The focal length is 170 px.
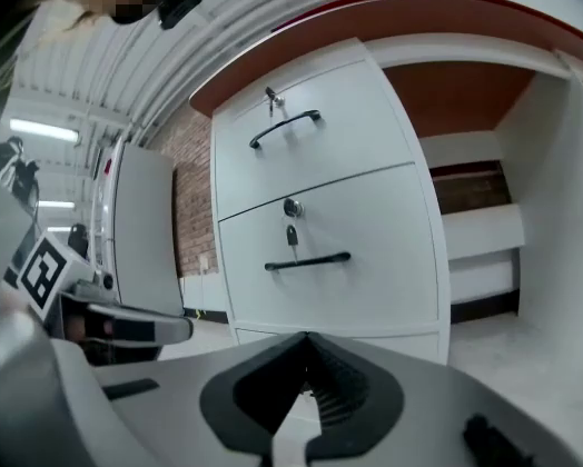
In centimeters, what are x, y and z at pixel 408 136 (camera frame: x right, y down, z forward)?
(13.0, -11.5, 15.3)

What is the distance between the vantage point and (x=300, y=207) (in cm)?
21.0

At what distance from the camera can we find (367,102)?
176 mm

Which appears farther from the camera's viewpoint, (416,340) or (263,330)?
(263,330)

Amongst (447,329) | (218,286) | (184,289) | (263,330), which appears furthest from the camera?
(184,289)

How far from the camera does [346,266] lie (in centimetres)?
18.1

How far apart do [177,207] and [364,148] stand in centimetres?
174.4

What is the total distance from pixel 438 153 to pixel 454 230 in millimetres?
277

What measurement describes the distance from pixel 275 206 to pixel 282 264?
0.081m

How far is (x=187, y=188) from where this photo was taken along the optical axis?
1392 millimetres

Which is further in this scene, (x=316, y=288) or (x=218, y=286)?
(x=218, y=286)

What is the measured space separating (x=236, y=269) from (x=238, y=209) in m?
0.096

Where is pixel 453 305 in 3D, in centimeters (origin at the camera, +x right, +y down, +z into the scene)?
(63.2, 26.9, 44.7)

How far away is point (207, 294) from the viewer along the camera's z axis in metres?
1.142

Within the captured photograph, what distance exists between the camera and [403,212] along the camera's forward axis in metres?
0.155

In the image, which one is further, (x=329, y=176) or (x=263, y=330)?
(x=263, y=330)

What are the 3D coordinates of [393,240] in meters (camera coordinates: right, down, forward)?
(0.107, 0.006, 0.158)

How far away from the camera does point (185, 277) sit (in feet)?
4.365

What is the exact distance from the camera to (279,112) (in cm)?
23.9

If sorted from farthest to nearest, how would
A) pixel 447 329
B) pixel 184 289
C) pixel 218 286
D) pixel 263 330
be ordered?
pixel 184 289 > pixel 218 286 > pixel 263 330 > pixel 447 329

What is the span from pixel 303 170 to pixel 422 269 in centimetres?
18.3

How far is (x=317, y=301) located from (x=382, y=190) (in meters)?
0.151

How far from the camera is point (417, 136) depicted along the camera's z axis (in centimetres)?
46.4
